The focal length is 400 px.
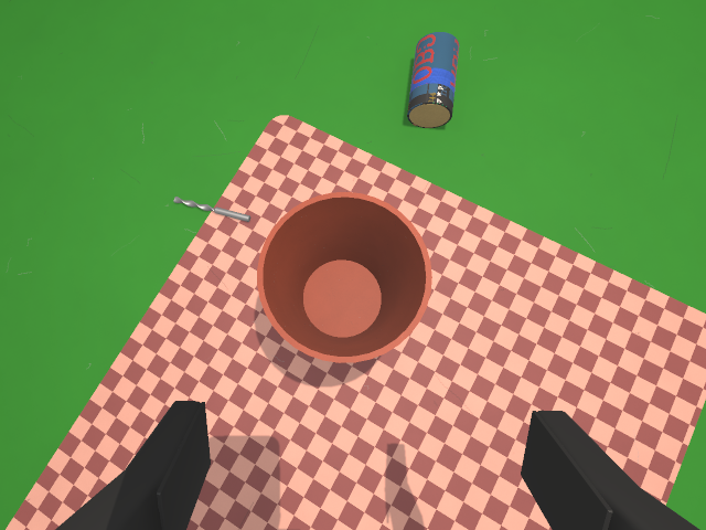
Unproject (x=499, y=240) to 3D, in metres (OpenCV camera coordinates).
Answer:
(0.106, -0.018, 0.307)

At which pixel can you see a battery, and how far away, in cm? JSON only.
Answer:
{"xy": [434, 81], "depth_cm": 29.9}

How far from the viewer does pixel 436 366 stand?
0.933 feet

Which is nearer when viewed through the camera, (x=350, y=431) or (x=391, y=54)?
(x=350, y=431)

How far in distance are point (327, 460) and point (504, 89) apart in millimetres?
313

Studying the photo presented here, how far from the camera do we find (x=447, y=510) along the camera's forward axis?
264 mm

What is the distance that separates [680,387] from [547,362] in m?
0.08

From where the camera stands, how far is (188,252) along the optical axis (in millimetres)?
296

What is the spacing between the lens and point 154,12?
1.134 feet

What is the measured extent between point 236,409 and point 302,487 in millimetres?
68

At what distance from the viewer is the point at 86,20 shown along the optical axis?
13.47 inches

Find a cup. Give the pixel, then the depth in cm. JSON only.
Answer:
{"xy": [344, 277], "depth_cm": 29.2}

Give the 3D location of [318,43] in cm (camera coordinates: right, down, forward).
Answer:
(-3.1, -19.1, 34.2)

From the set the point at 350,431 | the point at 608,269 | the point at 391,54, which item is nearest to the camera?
the point at 350,431

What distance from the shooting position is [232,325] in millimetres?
285

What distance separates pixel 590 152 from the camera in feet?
1.07

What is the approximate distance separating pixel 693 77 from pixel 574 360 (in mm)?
246

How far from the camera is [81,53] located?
0.33m
